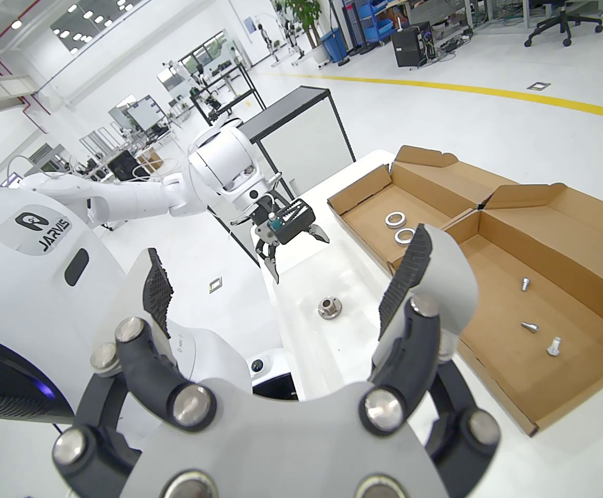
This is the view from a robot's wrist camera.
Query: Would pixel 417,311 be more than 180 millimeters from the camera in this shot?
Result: No
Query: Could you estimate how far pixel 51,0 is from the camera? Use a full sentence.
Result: The estimated depth of pixel 51,0 from the camera is 3770 millimeters.
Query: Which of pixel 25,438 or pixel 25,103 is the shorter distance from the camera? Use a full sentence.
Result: Of pixel 25,438 and pixel 25,103, nearest the camera position is pixel 25,438.
